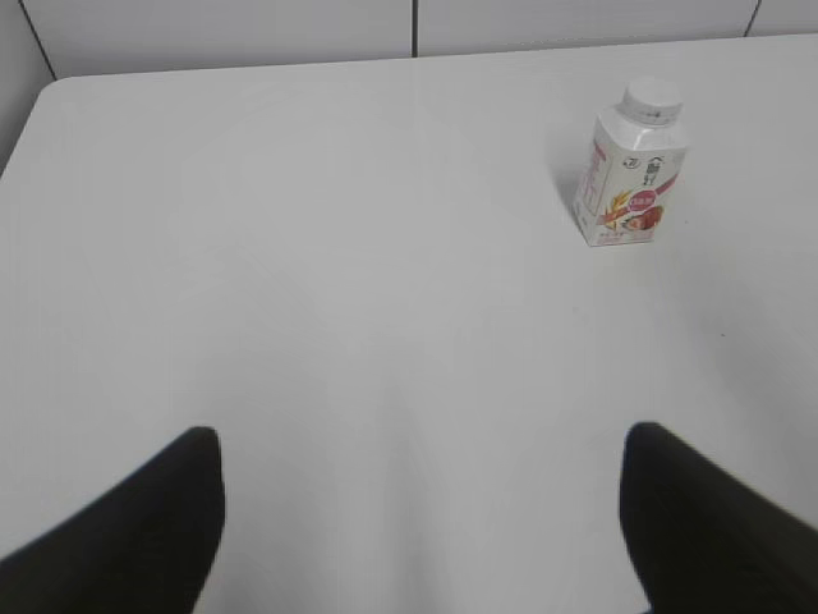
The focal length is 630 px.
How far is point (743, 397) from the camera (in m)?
0.387
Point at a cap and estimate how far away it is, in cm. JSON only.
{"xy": [651, 97], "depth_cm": 40.5}
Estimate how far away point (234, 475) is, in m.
0.371
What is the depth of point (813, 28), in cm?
69.3
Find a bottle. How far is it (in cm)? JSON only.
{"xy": [629, 179], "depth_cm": 42.9}
